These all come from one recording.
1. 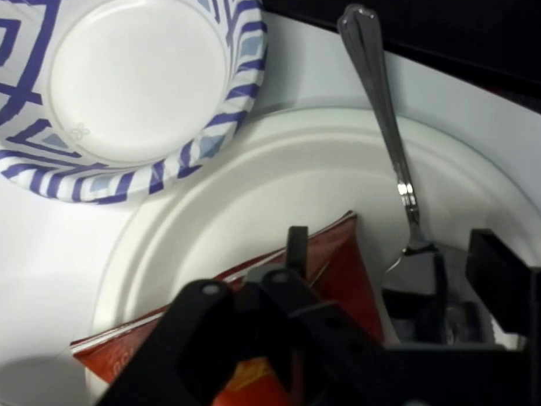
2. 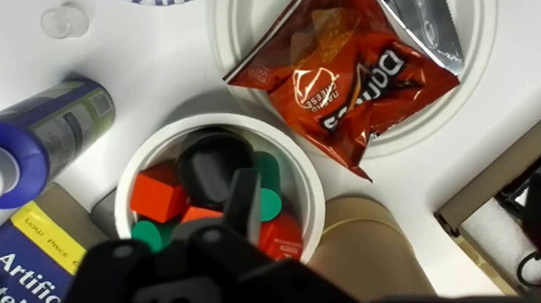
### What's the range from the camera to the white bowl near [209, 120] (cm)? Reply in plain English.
It's roughly 35.2 cm from the lens.

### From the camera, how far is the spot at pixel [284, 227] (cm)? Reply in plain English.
Maybe 37.9 cm.

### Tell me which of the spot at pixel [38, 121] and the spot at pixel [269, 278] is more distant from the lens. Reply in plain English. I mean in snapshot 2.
The spot at pixel [38, 121] is further away.

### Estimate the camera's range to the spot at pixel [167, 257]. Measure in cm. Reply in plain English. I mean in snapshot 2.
The spot at pixel [167, 257] sits about 11.7 cm away.

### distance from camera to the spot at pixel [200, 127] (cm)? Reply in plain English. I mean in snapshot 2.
It's 35.8 cm away.

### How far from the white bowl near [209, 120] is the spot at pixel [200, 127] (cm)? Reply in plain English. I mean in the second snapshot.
About 1.1 cm apart.

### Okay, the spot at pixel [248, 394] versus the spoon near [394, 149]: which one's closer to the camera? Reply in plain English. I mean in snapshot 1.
The spot at pixel [248, 394] is closest.

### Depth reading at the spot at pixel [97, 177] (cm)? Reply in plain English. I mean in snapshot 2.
Around 43.1 cm.

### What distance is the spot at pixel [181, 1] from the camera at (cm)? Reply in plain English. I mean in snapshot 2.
35.2 cm from the camera.

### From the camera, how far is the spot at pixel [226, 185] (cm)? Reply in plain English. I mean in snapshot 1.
Looks like 21.6 cm.

